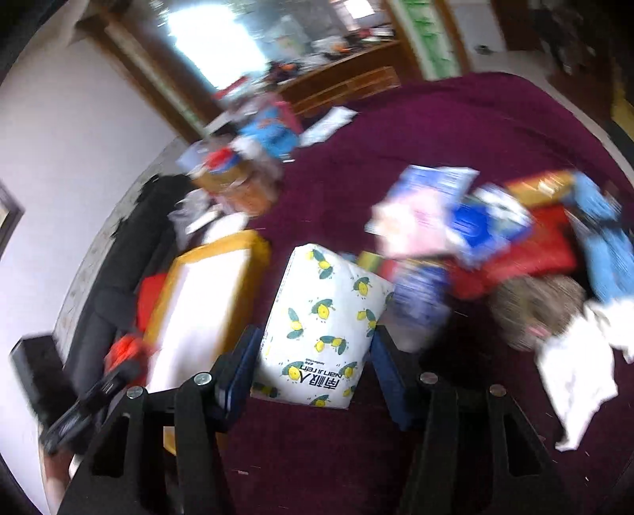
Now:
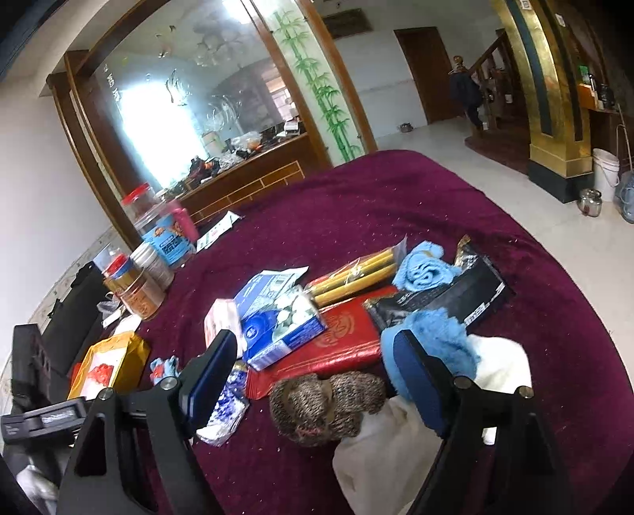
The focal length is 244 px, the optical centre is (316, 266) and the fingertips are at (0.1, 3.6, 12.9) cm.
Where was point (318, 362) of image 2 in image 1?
[530, 264]
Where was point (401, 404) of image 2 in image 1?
[601, 309]
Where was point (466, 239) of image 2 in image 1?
[612, 186]
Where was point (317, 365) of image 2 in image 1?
[529, 267]
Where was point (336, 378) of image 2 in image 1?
[559, 280]
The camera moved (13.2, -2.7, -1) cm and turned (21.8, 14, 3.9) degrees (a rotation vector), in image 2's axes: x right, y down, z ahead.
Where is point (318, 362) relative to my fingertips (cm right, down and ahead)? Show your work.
Same point in image 1: (530, 264)
Lens distortion: too large to triangulate
Depth: about 17.9 cm
Right of the camera: about 0.2 cm
Down from the camera: about 7.5 cm
Offset = (right, down, depth) - fingertips = (0.2, 7.5, 17.9) - (0.1, 3.6, 12.9) = (0.1, 3.9, 5.0) cm
Between the fingers? no
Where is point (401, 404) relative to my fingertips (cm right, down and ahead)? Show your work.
Same point in image 1: (601, 309)
Lens distortion: too large to triangulate
Depth: about 11.9 cm
Right of the camera: about 5.0 cm
Down from the camera: about 8.0 cm
Offset = (right, down, depth) - fingertips = (5.0, 8.0, 11.9) - (0.1, 3.6, 12.9) = (4.9, 4.4, -1.0) cm
Between the fingers? no
